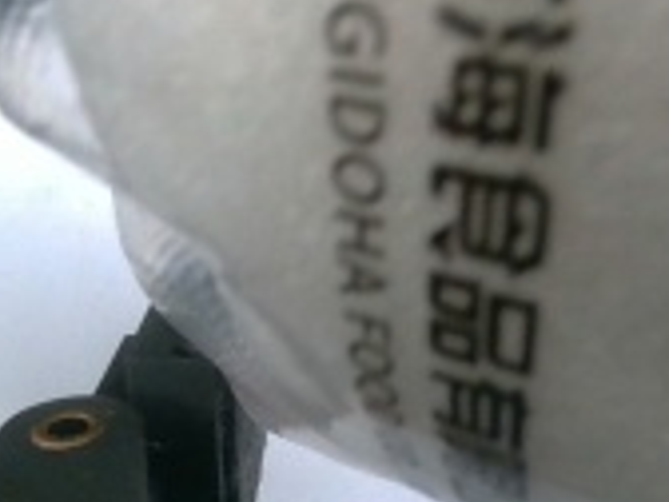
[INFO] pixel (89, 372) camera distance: 26 centimeters.
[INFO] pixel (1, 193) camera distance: 32 centimeters.
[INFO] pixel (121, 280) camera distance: 28 centimeters.
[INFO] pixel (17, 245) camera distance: 30 centimeters.
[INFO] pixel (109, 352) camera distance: 26 centimeters.
